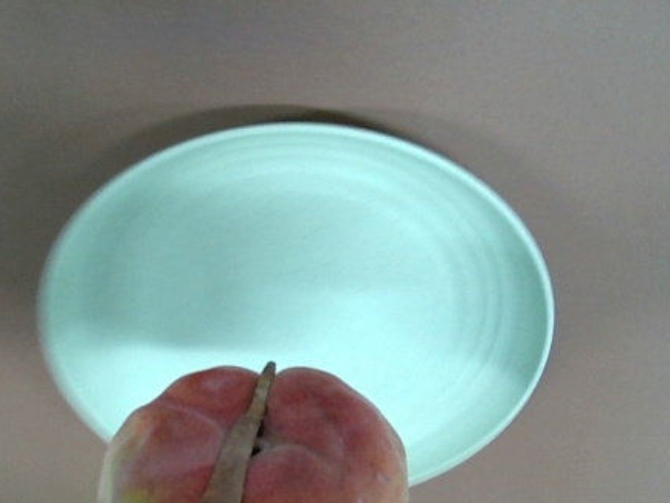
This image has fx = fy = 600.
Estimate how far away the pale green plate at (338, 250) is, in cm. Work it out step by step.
Actual size ≈ 20.9 cm
Edges: (48, 258), (551, 329)
Apparent size = √((551 − 48)² + (329 − 258)²) = 508 px
Distance = focal length × actual size / apparent size = 600 × 20.9 / 508 = 24.7 cm
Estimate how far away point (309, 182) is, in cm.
23.0
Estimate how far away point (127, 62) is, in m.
0.210
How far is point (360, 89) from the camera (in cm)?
21.3
